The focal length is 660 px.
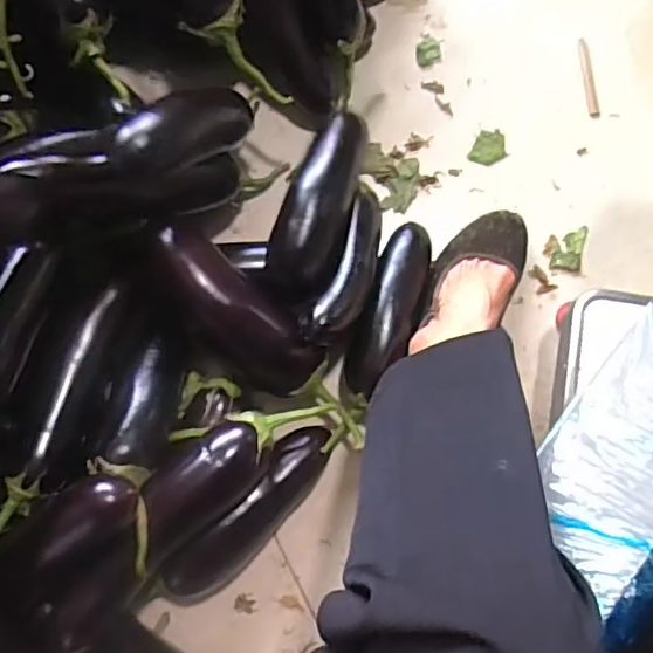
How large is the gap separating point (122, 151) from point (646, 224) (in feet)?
1.745

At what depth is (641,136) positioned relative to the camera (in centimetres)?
71.4

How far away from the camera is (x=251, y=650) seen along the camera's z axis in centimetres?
65.7

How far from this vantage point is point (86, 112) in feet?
2.256

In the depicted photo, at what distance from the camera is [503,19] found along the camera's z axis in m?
0.728

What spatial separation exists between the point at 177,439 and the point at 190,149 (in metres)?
0.267

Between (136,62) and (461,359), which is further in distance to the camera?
(136,62)

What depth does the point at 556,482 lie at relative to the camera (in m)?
0.411

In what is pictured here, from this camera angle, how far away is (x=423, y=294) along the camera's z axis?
2.189 feet

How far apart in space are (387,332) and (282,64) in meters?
0.298

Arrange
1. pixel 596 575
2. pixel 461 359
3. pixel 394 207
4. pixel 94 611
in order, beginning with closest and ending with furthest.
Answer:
pixel 596 575
pixel 461 359
pixel 94 611
pixel 394 207

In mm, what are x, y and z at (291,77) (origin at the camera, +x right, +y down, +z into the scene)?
(-36, -258, 682)

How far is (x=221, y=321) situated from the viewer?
619 millimetres

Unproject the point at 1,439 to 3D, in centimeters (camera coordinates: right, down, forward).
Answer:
(-29.4, 10.2, 59.6)

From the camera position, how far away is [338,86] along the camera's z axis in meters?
0.692

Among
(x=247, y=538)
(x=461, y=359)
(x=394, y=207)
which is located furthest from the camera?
(x=394, y=207)

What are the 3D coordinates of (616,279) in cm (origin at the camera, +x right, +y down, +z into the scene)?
(30.3, -5.0, 68.9)

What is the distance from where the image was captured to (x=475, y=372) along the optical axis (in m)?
0.453

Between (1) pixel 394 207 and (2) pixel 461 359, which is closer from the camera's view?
(2) pixel 461 359

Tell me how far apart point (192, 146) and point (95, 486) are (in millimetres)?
299

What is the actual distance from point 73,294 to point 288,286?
21.0cm

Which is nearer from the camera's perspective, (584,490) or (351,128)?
(584,490)

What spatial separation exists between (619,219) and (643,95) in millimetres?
142
